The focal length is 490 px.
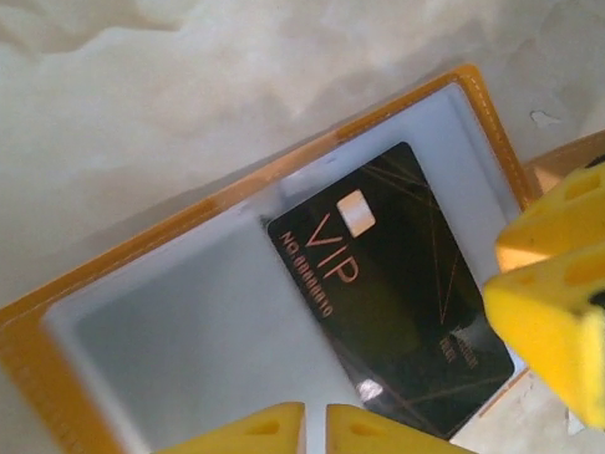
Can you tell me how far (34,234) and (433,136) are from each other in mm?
114

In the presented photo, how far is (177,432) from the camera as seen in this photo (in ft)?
0.377

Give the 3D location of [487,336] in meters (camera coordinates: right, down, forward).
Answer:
(0.059, 0.035, 0.154)

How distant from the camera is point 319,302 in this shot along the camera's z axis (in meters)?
0.129

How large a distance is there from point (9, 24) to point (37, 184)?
0.037 meters

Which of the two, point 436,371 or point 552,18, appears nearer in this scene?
point 436,371

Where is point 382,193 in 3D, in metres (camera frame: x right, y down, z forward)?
(0.023, -0.010, 0.141)

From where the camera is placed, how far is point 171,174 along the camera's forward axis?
12.7 cm

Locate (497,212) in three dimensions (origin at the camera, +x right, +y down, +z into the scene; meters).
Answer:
(0.064, -0.005, 0.161)

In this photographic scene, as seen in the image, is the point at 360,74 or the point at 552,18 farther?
the point at 552,18

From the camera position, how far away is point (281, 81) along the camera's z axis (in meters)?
0.142

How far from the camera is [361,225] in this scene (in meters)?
0.137

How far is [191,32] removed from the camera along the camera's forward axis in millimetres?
132

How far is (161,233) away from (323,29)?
0.256 ft

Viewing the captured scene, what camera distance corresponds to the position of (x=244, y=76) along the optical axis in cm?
13.8

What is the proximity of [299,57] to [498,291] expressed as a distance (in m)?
0.086

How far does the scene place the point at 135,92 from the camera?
0.125 meters

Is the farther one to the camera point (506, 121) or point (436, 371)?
point (506, 121)

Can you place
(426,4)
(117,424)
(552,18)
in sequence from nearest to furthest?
(117,424), (426,4), (552,18)

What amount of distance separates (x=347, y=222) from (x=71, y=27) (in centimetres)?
8.4

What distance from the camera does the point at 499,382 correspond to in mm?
155

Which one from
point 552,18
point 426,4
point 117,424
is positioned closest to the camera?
point 117,424

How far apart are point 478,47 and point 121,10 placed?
0.391 feet
